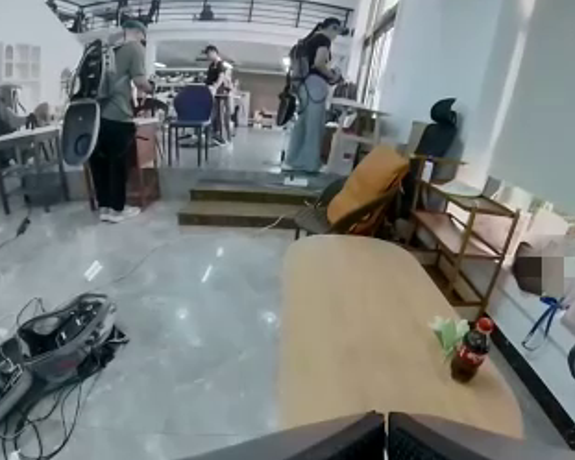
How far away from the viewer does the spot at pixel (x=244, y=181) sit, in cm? 280.7 centimeters
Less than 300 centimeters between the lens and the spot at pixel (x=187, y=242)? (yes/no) yes
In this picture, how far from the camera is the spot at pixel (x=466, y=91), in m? 1.573 meters
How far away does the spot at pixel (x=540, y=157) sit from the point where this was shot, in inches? 43.9 inches
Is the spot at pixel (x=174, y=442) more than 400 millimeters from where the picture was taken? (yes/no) yes
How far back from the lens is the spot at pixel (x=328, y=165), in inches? 120.7 inches
